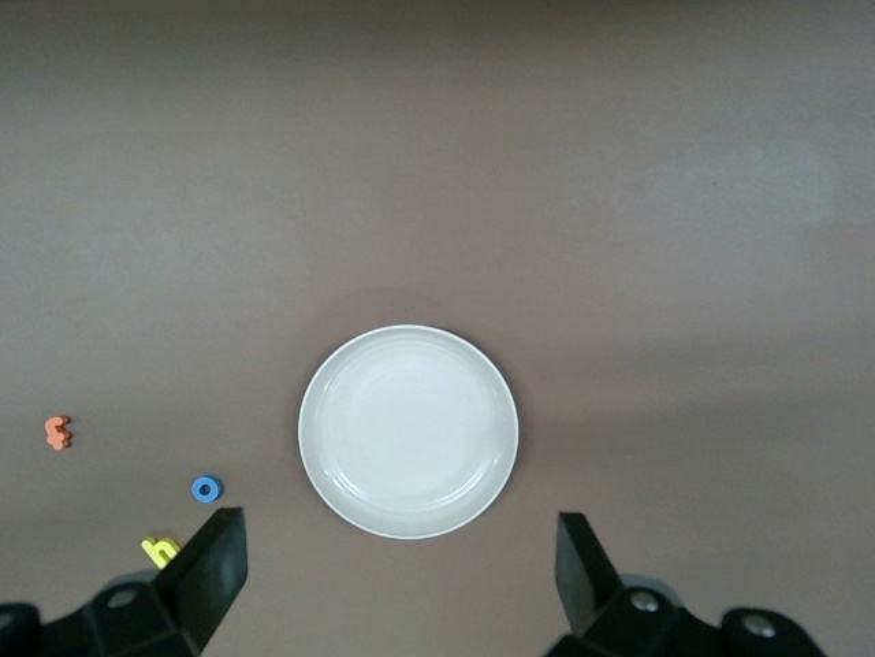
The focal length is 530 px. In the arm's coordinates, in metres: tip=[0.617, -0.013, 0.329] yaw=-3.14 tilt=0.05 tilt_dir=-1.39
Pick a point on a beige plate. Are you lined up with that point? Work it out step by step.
Beige plate: pixel (408, 431)
Where the gripper would land: (429, 370)
Gap right in the picture ≈ -0.021 m
Gap up in the picture ≈ -0.058 m
Picture right, in the arm's axes = (cos(yaw), sin(yaw)) = (cos(-3.14), sin(-3.14)) = (-1.000, -0.002)
Picture up, in the arm's axes = (-sin(yaw), cos(yaw)) = (0.002, -1.000)
Move = gap right * picture right + gap up * picture up = -0.021 * (-1.000, -0.002) + (-0.058) * (0.002, -1.000) = (0.021, 0.058) m
New position = tip + move = (0.617, -0.013) + (0.021, 0.058) = (0.638, 0.045) m
Length of the move = sqrt(0.021^2 + 0.058^2) = 0.062 m
Lined up (within 0.02 m)? 0.062 >= 0.02, so no
